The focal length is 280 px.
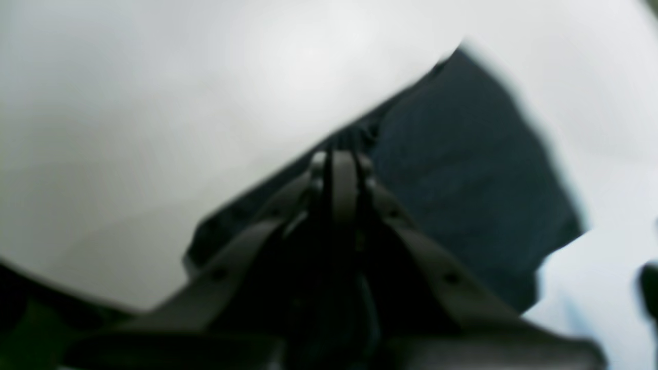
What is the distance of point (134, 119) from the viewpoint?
0.14 metres

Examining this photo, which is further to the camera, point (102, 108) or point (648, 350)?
point (648, 350)

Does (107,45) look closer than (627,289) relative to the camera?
Yes

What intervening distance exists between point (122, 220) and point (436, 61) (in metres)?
0.23

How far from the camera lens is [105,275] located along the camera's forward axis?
128 millimetres

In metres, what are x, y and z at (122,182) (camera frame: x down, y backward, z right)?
(-0.003, -0.135, -0.103)

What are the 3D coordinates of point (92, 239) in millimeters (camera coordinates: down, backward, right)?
(24, -128, -112)

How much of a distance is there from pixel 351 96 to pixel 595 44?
1.067ft

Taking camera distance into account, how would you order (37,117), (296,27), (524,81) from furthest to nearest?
1. (524,81)
2. (296,27)
3. (37,117)

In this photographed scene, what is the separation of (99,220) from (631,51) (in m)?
0.56

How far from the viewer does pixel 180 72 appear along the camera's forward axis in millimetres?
150

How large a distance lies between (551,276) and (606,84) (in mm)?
244

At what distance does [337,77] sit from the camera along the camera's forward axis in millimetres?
183

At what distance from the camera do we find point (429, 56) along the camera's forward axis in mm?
214

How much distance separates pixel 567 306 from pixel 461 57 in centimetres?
23.3

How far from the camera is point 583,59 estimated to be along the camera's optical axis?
29.7cm

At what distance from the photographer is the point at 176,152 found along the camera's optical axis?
0.474 ft

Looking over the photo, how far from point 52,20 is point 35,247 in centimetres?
10.8

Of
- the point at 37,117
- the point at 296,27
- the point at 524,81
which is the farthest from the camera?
the point at 524,81

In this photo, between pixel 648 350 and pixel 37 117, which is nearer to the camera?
pixel 37 117

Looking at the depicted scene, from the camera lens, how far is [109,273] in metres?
0.13

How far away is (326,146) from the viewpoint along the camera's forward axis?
175mm

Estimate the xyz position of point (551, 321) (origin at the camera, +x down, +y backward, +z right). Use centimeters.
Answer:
(11.0, -22.7, 17.9)
